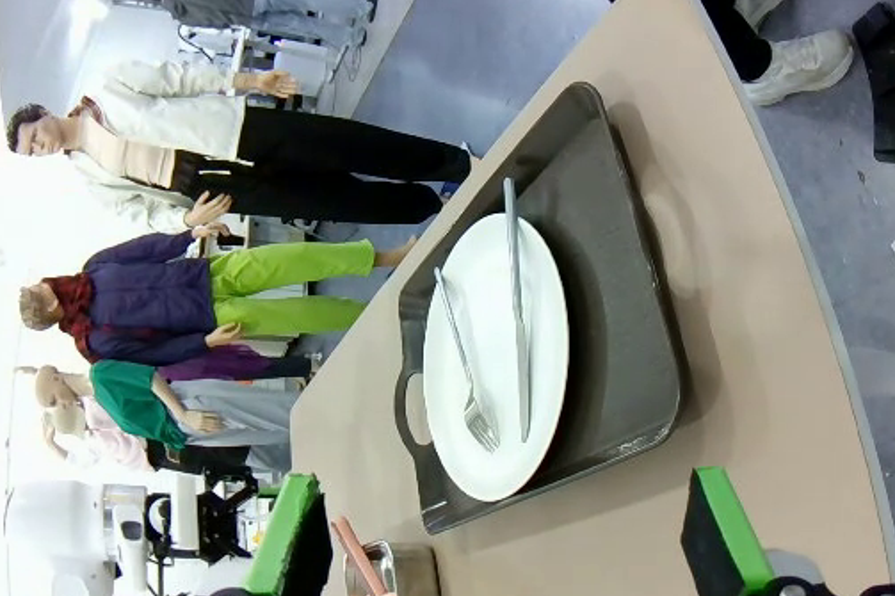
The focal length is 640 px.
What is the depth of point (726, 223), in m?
0.389
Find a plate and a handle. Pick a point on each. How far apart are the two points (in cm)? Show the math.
Plate: at (477, 281), depth: about 62.1 cm
Handle: at (438, 274), depth: about 66.2 cm
Difference across the image: about 4.4 cm
Depth difference = 66.2 - 62.1 = 4.1 cm
Total distance = sqrt(difference across the image^2 + depth difference^2) = sqrt(4.4^2 + 4.1^2) = 6.0 cm
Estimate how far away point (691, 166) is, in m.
0.417
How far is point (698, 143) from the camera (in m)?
0.413
